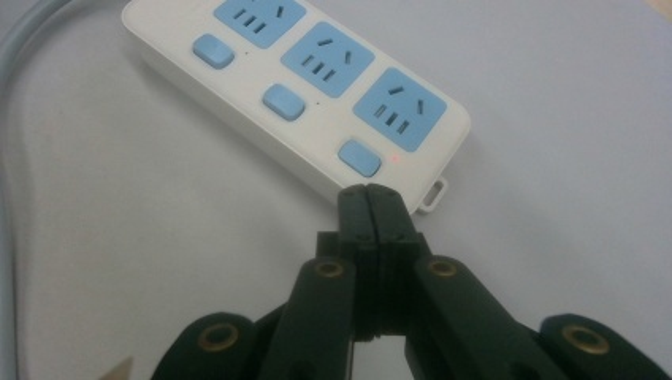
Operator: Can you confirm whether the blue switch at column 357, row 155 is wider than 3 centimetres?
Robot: no
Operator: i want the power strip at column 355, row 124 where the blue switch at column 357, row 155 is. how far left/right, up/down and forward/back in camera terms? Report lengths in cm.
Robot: 0.0 right, 1.5 down, 0.5 back
